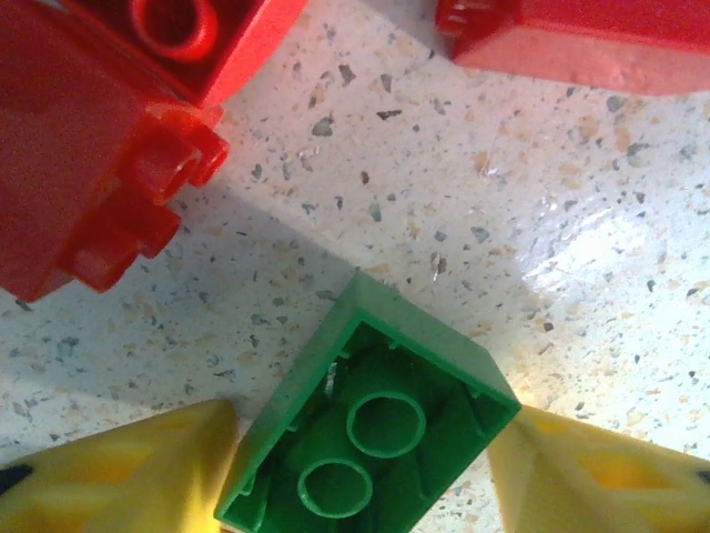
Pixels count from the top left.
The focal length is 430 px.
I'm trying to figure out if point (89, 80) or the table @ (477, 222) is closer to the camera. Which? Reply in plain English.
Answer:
Pretty sure it's point (89, 80).
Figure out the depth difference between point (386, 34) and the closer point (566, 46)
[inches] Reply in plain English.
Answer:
That's about 0.9 inches.
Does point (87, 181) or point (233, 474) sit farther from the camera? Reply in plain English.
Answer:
Point (233, 474) is further.
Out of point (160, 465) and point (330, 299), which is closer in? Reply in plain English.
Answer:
Should be point (160, 465).
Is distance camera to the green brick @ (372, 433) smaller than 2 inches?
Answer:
no
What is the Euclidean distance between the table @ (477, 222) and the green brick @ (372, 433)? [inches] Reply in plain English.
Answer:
I get 1.7 inches.
